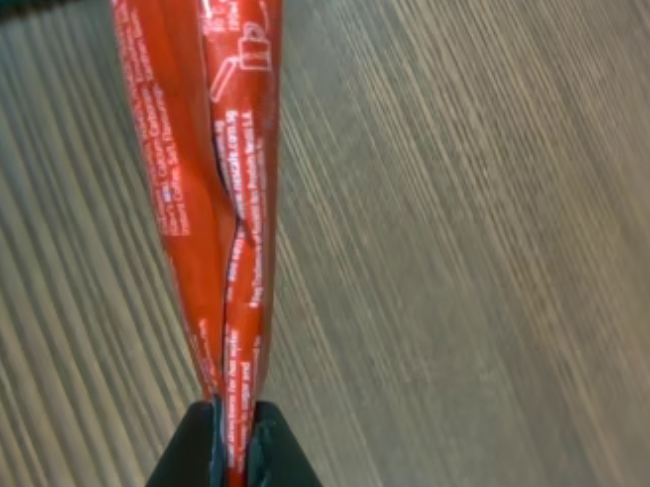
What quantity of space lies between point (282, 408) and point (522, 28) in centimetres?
18.9

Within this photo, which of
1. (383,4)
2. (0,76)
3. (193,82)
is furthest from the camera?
(383,4)

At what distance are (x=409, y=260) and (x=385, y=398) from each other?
0.056 meters

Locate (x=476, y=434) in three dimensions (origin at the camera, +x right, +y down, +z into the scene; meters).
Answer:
(0.059, 0.076, 0.273)

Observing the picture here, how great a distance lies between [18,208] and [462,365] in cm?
18.8

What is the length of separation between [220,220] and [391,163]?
194 mm

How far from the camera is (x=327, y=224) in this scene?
0.263 meters

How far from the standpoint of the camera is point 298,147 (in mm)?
262

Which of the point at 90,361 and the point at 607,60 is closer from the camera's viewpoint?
the point at 90,361

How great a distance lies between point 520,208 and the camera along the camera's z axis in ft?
0.919

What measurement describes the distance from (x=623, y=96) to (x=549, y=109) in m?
0.034

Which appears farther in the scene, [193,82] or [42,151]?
[42,151]

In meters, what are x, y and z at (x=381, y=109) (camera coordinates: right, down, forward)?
(0.023, -0.056, 0.270)

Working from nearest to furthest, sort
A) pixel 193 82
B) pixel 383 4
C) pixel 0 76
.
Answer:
1. pixel 193 82
2. pixel 0 76
3. pixel 383 4

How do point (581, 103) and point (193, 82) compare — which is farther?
point (581, 103)

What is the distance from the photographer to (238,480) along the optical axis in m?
0.083

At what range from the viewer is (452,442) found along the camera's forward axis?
27.1 cm

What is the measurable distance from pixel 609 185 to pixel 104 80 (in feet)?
0.708

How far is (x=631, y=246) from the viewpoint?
28.9 cm

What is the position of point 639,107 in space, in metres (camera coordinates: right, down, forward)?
(0.134, -0.059, 0.293)

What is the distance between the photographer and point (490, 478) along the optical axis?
0.273 metres

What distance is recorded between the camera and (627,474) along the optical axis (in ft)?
0.934

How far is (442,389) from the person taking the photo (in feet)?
0.887
